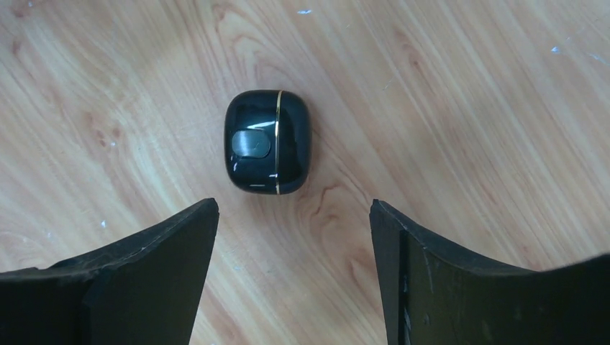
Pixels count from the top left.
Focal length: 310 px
In the real scene, the closed black charging case at x=267, y=141 and the spot at x=42, y=140 are separated by one hundred fifty millimetres, point to point.
Looking through the camera, the spot at x=198, y=61 is about one hundred seventy-two millimetres away.
The closed black charging case at x=267, y=141 has a depth from the camera of one hundred forty-nine millimetres.
